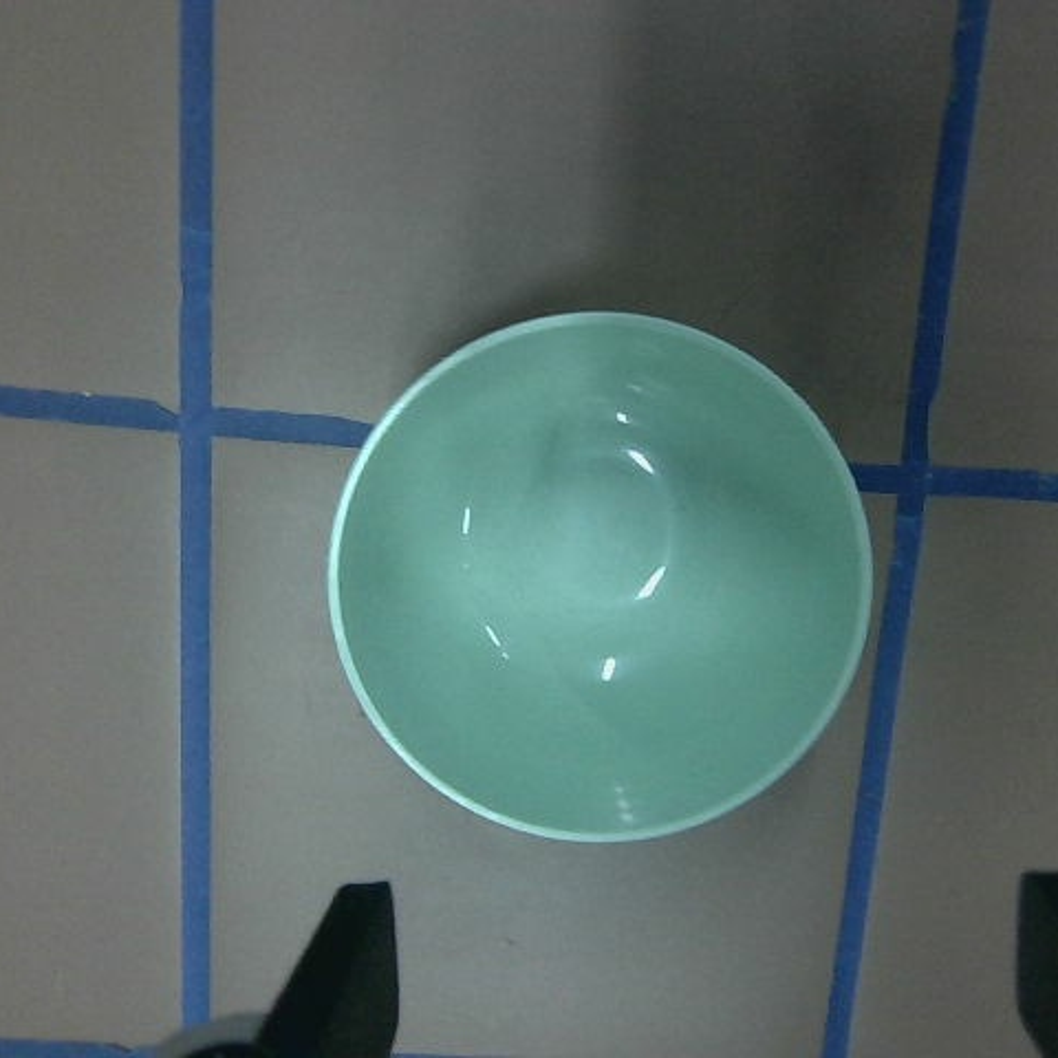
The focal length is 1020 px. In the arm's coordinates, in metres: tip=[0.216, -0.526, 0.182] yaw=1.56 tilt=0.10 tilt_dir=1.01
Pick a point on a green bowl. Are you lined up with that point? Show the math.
Green bowl: pixel (598, 574)
Going straight down, the gripper lands at: (612, 609)
Error right in the image ≈ -0.004 m
Error up in the image ≈ 0.012 m
Image right, in the arm's axes = (cos(yaw), sin(yaw)) = (cos(1.56), sin(1.56)) = (0.011, 1.000)
Image up, in the arm's axes = (-sin(yaw), cos(yaw)) = (-1.000, 0.011)
Move = error right · image right + error up · image up = -0.004 · (0.011, 1.000) + 0.012 · (-1.000, 0.011) = (-0.012, -0.004) m
Target = tip + move = (0.216, -0.526) + (-0.012, -0.004) = (0.204, -0.530) m
Length of the move = √((-0.012)² + (-0.004)²) = 0.013 m
Lined up (within 0.02 m)? 0.013 < 0.02, so yes
